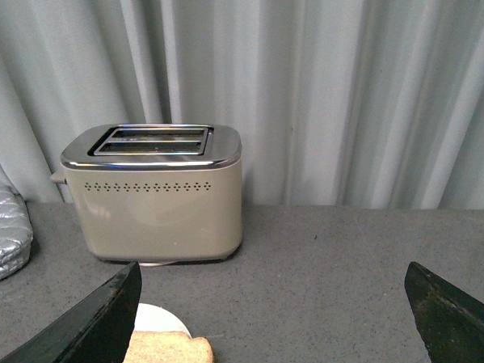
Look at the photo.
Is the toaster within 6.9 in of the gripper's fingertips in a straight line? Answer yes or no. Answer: no
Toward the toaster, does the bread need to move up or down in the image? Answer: up
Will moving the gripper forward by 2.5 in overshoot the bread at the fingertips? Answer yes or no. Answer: no
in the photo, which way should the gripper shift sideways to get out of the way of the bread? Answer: right
